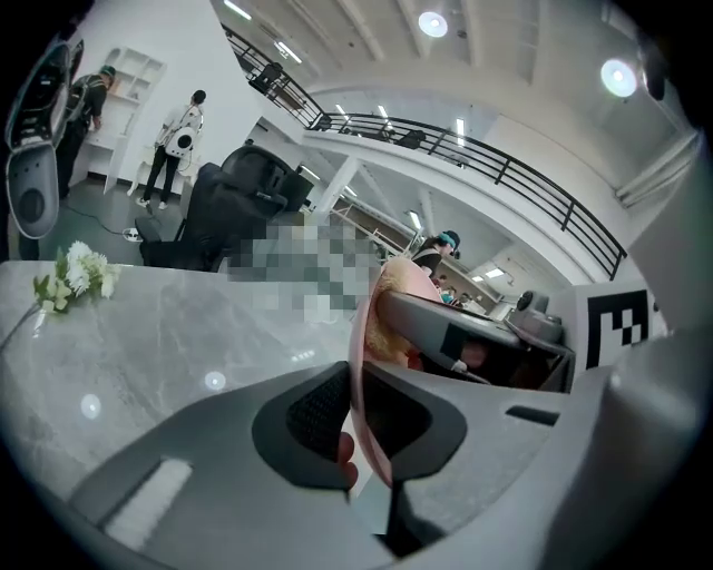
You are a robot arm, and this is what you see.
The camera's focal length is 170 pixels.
**Question:** So how far away from us is the surface at (x=470, y=196) in this picture? Give it in cm. Roughly is fine.
**Answer:** ~207 centimetres

**Question:** Say the depth of the surface at (x=437, y=138). Give it in cm. Roughly is fine.
**Answer:** ~243 centimetres

**Question:** Range to the surface at (x=350, y=133)? Give it in cm. Roughly is fine.
**Answer:** ~342 centimetres

